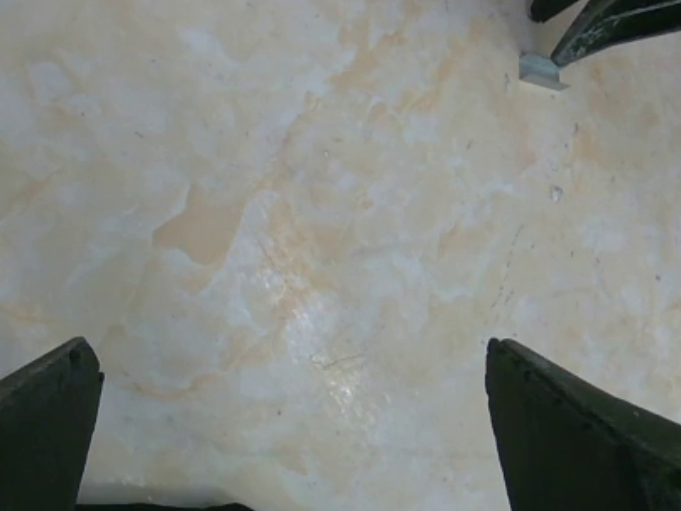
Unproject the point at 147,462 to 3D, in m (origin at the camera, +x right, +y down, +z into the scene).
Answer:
(-0.072, 0.078, 0.240)

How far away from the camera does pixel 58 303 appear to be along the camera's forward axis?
23.2 centimetres

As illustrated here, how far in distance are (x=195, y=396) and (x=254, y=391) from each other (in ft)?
0.08

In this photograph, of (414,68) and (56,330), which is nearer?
(56,330)

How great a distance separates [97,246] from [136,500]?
96mm

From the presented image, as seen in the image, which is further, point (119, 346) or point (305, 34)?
point (305, 34)

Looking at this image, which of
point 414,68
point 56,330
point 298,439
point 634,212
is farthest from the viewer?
point 634,212

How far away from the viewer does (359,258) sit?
0.982 ft

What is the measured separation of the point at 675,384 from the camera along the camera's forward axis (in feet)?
1.29

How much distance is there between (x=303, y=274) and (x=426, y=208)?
7.5cm

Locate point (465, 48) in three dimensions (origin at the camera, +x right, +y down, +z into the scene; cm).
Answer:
(6.4, -10.7, 34.9)

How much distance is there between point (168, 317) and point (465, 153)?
0.17 meters

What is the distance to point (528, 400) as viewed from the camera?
0.12 metres

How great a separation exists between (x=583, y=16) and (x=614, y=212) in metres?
0.11

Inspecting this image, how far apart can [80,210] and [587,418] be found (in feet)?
0.65

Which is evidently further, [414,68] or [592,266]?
[592,266]

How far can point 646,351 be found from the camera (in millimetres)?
386

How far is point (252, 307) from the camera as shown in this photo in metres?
0.27

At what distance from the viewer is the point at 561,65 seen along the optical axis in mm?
363

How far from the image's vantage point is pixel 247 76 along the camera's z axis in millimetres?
283

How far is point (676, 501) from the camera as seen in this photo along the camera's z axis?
0.08 metres

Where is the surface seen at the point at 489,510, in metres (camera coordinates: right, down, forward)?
(0.070, 0.121, 0.316)

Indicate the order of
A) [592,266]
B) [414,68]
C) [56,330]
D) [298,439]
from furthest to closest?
[592,266] > [414,68] > [298,439] > [56,330]
